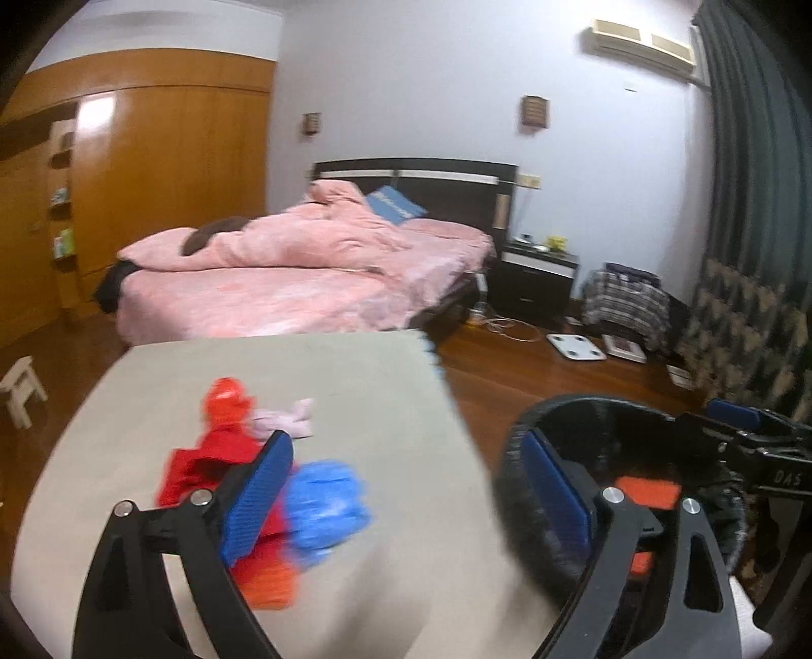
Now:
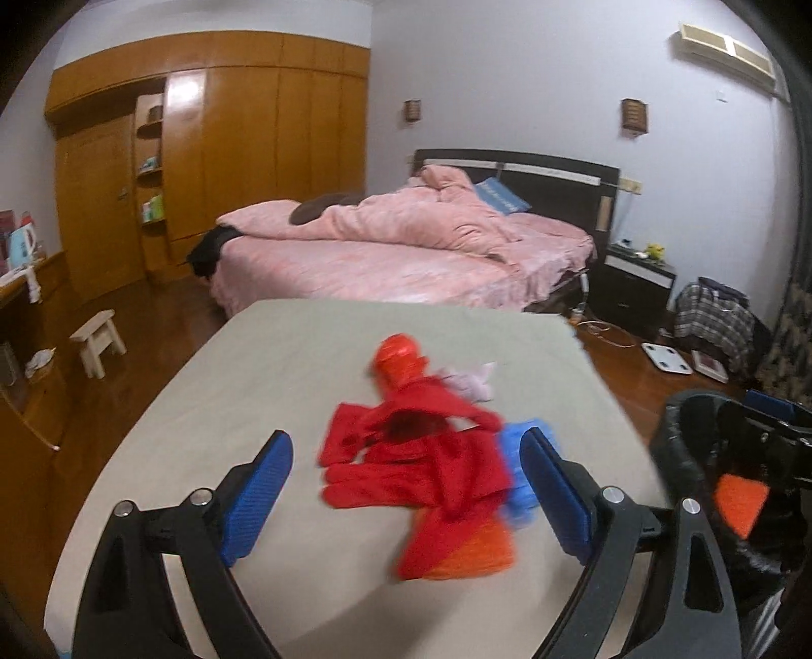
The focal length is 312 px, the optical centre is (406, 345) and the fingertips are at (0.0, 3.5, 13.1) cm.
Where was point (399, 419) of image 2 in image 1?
[204, 465]
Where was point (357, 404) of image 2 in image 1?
[186, 449]
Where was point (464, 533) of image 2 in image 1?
[251, 571]
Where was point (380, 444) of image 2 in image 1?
[197, 487]
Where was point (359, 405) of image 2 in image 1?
[187, 450]
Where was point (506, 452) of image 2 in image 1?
[290, 496]
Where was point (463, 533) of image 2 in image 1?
[250, 571]
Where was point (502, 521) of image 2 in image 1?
[284, 561]
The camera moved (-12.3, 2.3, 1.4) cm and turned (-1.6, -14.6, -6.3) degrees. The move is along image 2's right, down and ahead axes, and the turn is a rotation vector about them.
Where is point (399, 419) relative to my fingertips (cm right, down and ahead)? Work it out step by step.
In image 1: (204, 465)
Lens distortion: too large to triangulate
Depth by eye: about 25.3 cm
Right of the camera = (x - centre x) * depth / focal length = (399 - 406) * 25.3 / 312 = -0.6 cm
Down from the camera = (y - centre y) * depth / focal length = (419 - 345) * 25.3 / 312 = 6.0 cm
From the fingertips = (right, down, depth) - fingertips = (-0.6, 6.0, 25.3) - (0.0, 3.5, 13.1) = (-0.6, 2.5, 12.2) cm
If I closed now, would that point be between the fingertips? no
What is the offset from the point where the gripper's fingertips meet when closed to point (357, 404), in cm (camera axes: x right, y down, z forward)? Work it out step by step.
In image 1: (186, 449)
Lens distortion: too large to triangulate
Depth by eye: about 30.2 cm
Right of the camera = (x - centre x) * depth / focal length = (357 - 406) * 30.2 / 312 = -4.7 cm
Down from the camera = (y - centre y) * depth / focal length = (404 - 345) * 30.2 / 312 = 5.7 cm
From the fingertips = (right, down, depth) - fingertips = (-4.7, 5.7, 30.2) - (0.0, 3.5, 13.1) = (-4.7, 2.2, 17.1) cm
If I closed now, would that point be between the fingertips? no
